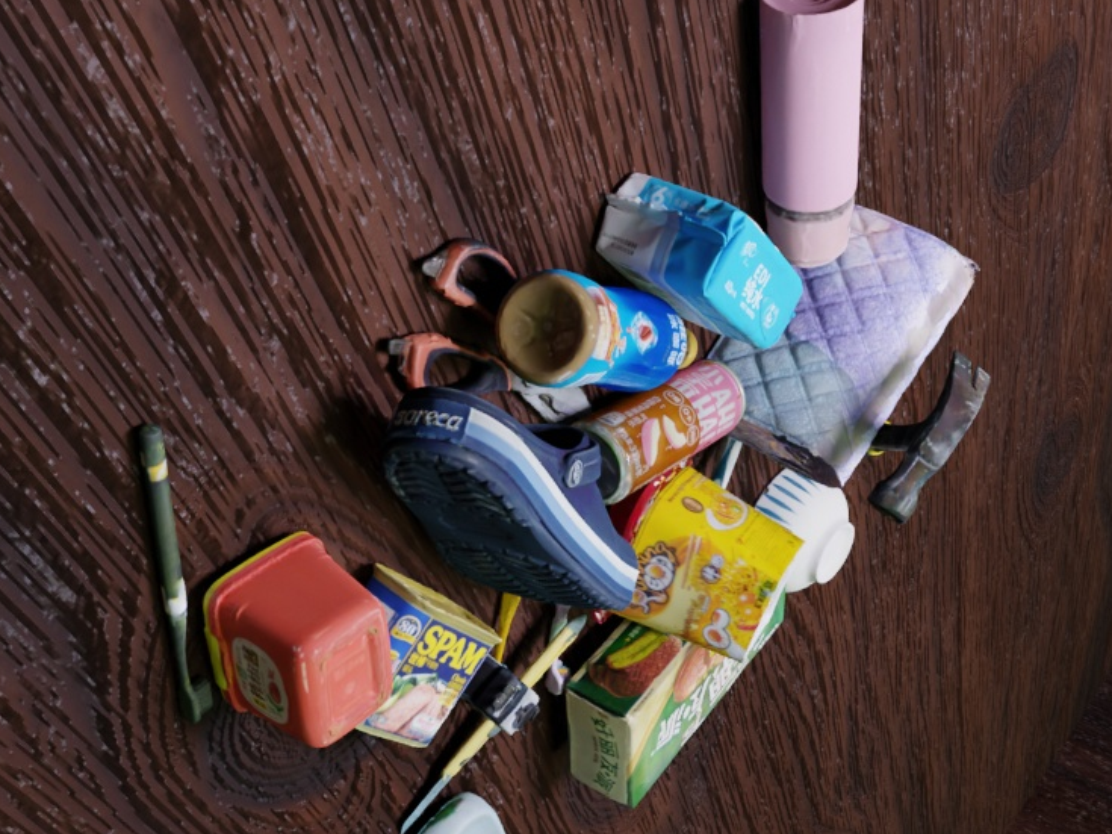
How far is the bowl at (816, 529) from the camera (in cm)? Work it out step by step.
Opposite edges: (783, 469), (824, 583)
True span across the view ≈ 10.6 cm
Span in the image = √((824 − 783)² + (583 − 469)²) = 121 px
Focal length ≈ 1390 px
Distance = focal length × true span ÷ span in the image = 1390 × 10.6 ÷ 121 = 121.8 cm
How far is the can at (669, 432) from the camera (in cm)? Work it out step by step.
Opposite edges: (601, 456), (743, 390)
True span across the view ≈ 10.5 cm
Span in the image = √((743 − 601)² + (456 − 390)²) = 157 px
Distance = focal length × true span ÷ span in the image = 1390 × 10.5 ÷ 157 = 93.0 cm
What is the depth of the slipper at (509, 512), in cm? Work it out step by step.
Opposite edges: (382, 465), (634, 551)
True span across the view ≈ 15.6 cm
Span in the image = √((634 − 382)² + (551 − 465)²) = 266 px
Distance = focal length × true span ÷ span in the image = 1390 × 15.6 ÷ 266 = 81.5 cm
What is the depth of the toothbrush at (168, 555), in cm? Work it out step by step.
Opposite edges: (147, 423), (200, 719)
True span across the view ≈ 14.9 cm
Span in the image = √((200 − 147)² + (719 − 423)²) = 301 px
Distance = focal length × true span ÷ span in the image = 1390 × 14.9 ÷ 301 = 68.8 cm
